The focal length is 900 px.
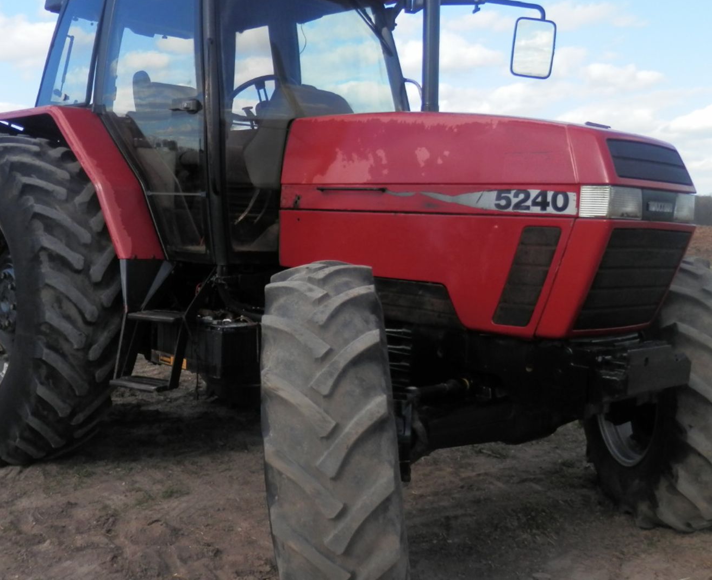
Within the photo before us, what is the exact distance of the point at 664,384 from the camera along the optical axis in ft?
10.2

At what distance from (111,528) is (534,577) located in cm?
157

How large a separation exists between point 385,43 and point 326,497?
2554 millimetres

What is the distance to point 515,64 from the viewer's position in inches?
155

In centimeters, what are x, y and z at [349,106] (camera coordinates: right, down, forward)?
(-3, -84, 407)

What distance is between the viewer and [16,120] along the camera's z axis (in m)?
4.63

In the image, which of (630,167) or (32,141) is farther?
(32,141)

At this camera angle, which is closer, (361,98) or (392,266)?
(392,266)

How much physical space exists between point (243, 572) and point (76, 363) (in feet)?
4.20

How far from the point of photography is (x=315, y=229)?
3465mm

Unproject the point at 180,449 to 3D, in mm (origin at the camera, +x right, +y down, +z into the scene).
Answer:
(-879, 795, 4509)

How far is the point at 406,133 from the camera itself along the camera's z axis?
3164 mm

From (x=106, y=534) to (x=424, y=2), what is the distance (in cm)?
245

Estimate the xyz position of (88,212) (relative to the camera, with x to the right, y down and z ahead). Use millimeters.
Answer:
(-1168, -338, 3894)

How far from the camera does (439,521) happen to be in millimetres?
3592

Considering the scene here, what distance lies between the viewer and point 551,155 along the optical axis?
286 centimetres

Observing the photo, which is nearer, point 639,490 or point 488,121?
point 488,121

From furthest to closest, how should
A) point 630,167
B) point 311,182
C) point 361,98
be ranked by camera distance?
point 361,98 > point 311,182 > point 630,167

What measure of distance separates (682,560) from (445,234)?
57.7 inches

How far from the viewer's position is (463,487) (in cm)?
402

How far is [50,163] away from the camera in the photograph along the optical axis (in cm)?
402

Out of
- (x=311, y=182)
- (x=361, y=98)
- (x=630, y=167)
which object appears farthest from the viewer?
(x=361, y=98)

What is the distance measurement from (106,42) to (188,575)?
2.56 m
